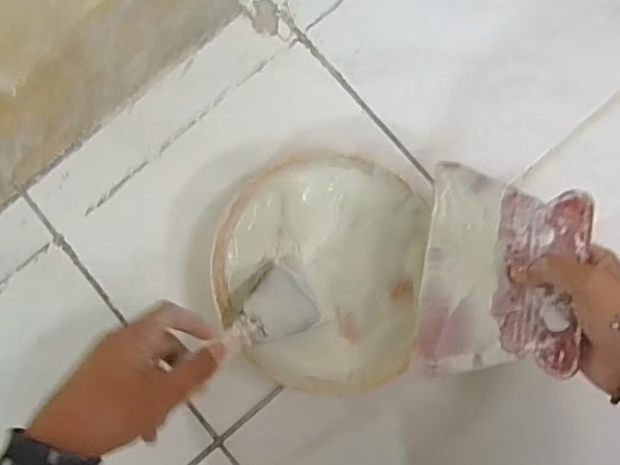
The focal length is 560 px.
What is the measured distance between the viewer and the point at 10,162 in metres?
0.561

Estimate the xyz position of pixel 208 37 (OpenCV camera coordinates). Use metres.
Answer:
(-0.098, -0.190, 0.552)

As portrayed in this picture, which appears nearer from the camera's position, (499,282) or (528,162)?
(499,282)

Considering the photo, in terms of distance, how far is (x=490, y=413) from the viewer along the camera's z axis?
0.525 metres

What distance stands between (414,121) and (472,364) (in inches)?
9.08

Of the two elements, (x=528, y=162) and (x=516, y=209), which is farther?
(x=528, y=162)

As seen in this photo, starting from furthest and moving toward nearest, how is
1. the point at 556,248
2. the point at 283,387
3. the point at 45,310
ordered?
the point at 45,310 → the point at 283,387 → the point at 556,248

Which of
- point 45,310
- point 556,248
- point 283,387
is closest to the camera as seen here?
point 556,248

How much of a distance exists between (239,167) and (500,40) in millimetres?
273

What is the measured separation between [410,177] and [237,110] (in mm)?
178

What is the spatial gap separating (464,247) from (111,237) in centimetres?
32.8

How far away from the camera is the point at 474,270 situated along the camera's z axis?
436 millimetres

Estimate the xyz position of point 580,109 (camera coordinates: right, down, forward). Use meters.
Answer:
(0.250, -0.113, 0.512)

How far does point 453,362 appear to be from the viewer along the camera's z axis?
42.9 centimetres

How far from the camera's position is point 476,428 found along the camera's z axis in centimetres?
52.4

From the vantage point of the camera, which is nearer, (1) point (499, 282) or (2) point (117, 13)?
(1) point (499, 282)

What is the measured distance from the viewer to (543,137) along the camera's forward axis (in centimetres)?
51.0

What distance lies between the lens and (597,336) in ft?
1.196

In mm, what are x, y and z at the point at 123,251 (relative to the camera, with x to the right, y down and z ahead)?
(-176, 18, 540)

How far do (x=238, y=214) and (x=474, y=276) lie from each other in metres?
0.210

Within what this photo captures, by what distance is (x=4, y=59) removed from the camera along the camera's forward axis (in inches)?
22.32

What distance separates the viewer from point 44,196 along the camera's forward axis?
55.6cm

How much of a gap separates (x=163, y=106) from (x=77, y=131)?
90 mm
